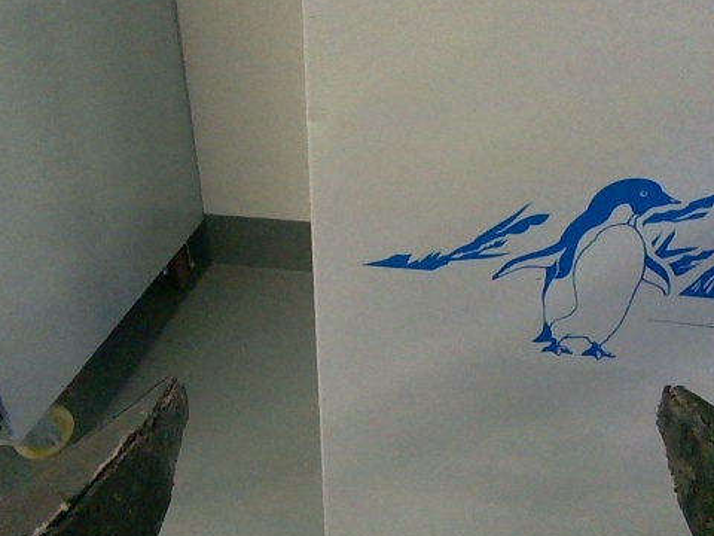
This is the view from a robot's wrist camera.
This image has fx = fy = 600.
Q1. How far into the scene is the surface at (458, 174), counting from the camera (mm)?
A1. 348 millimeters.

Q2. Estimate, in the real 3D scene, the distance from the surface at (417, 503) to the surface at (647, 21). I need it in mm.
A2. 400 millimeters.

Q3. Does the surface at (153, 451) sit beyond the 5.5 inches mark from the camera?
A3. No.

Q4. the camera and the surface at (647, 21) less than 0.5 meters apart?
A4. Yes.

